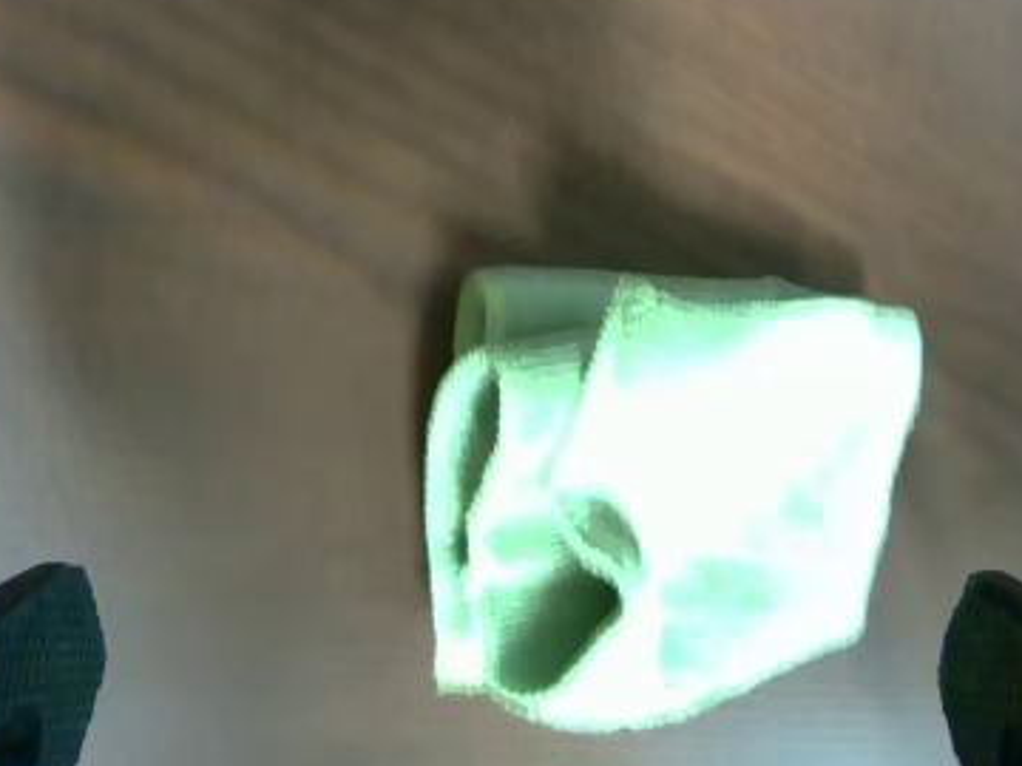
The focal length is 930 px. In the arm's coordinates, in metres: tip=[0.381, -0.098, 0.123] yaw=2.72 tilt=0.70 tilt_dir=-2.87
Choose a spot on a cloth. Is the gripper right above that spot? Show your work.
Cloth: pixel (671, 415)
Where the gripper would land: (189, 422)
Error right in the image ~ 0.094 m
Error up in the image ~ 0.001 m
Image right, in the arm's axes = (cos(yaw), sin(yaw)) = (cos(2.72), sin(2.72)) = (-0.912, 0.409)
Image up, in the arm's axes = (-sin(yaw), cos(yaw)) = (-0.409, -0.912)
Move = error right * image right + error up * image up = 0.094 * (-0.912, 0.409) + 0.001 * (-0.409, -0.912) = (-0.086, 0.038) m
Target = tip + move = (0.381, -0.098) + (-0.086, 0.038) = (0.295, -0.060) m
Distance to move = sqrt((-0.086)**2 + 0.038**2) = 0.094 m
Lined up (within 0.02 m)? 0.094 >= 0.02, so no
